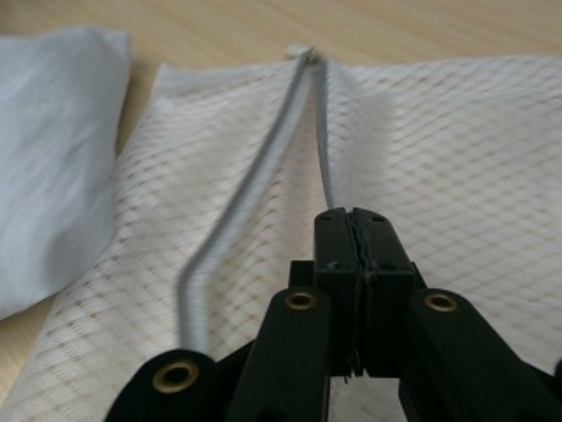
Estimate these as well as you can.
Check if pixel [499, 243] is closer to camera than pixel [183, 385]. no
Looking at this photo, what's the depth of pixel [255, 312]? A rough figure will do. 131 mm
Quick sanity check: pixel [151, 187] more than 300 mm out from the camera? no
